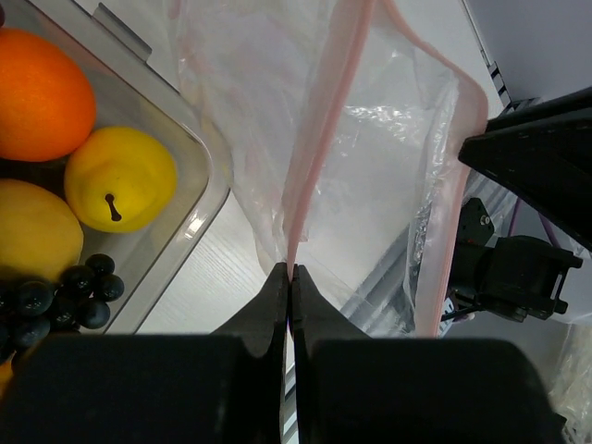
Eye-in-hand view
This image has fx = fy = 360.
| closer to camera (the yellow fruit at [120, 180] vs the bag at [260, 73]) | the yellow fruit |
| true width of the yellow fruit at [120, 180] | 7.4 cm |
